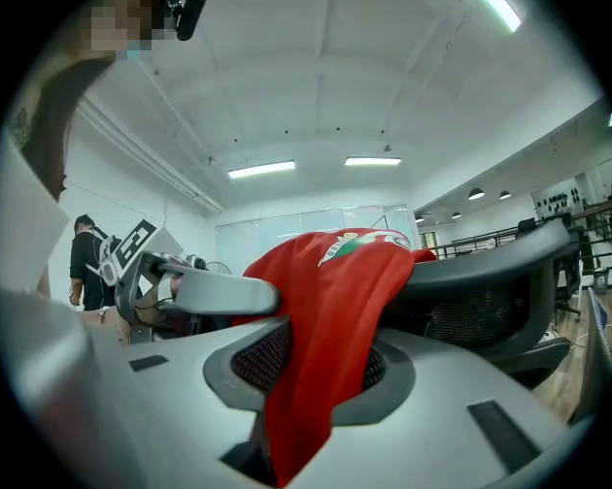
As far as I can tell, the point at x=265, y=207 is 3.76 m from the camera.
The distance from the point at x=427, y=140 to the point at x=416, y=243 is 2.97 m.
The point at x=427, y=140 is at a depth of 2.69 m.
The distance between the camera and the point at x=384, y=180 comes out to 3.98 m.
